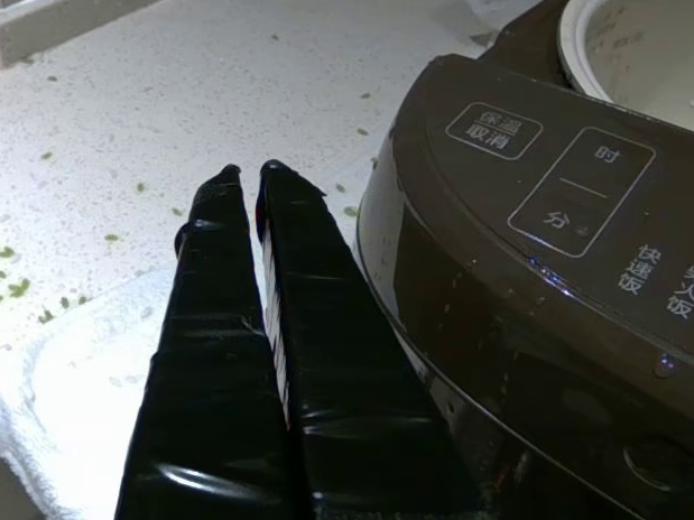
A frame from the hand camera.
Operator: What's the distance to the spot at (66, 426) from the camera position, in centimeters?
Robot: 33 cm
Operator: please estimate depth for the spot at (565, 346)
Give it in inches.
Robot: 7 in
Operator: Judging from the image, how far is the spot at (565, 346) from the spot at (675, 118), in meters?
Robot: 0.29 m
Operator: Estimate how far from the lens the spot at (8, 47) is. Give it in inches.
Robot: 21 in
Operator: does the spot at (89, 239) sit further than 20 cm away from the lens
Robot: yes
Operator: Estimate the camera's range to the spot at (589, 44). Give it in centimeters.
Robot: 34 cm
